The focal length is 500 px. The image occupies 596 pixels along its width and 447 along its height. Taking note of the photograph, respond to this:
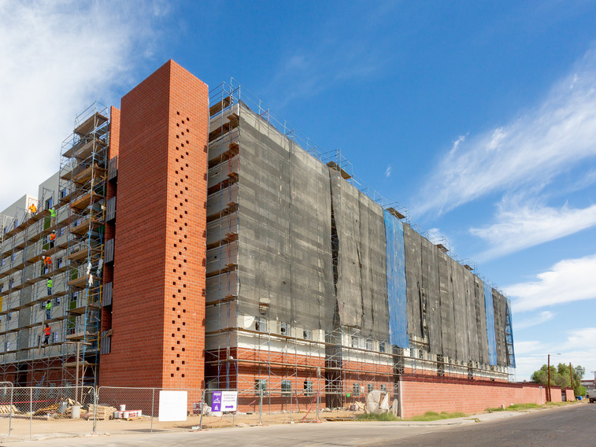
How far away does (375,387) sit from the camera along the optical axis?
155 ft

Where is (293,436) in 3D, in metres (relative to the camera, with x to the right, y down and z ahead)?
(-0.19, 8.08, 18.81)

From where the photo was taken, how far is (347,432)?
21.0 meters

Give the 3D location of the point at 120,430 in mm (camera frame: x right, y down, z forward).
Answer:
(-8015, 9354, 21942)

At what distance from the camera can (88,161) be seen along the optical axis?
148 ft

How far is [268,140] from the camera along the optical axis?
131 feet

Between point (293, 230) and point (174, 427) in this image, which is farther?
point (293, 230)

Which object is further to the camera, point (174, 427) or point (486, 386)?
point (486, 386)

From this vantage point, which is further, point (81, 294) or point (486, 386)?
point (486, 386)

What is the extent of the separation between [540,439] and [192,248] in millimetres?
24142

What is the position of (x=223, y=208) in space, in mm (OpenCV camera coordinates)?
(-5510, -1071, 36996)

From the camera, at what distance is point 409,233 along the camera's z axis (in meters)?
59.9

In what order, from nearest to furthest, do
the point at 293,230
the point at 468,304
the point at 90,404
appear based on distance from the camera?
the point at 90,404, the point at 293,230, the point at 468,304

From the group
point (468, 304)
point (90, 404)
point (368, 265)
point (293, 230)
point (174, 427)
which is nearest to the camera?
point (174, 427)

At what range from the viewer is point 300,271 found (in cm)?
4002

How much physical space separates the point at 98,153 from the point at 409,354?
124 feet

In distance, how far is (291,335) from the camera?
3868 centimetres

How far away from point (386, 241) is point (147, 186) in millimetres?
27207

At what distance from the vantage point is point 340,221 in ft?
151

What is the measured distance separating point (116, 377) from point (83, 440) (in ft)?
57.8

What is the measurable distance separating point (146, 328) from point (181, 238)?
6.57 metres

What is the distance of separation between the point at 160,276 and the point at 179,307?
8.03ft

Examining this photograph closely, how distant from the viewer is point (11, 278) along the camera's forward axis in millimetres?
52874
